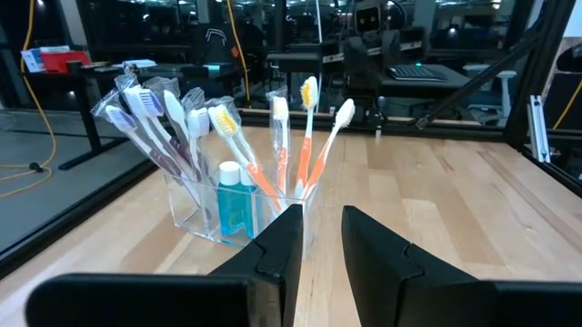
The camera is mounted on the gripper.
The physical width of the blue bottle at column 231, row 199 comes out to 0.031 meters.
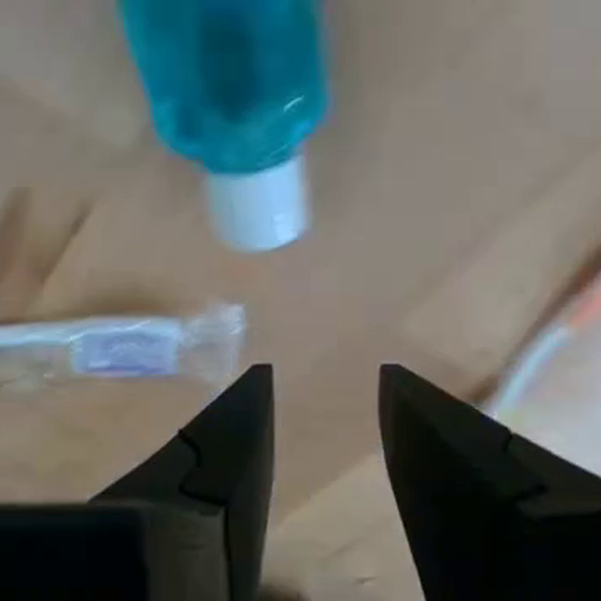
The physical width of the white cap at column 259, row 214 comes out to 0.023 meters.
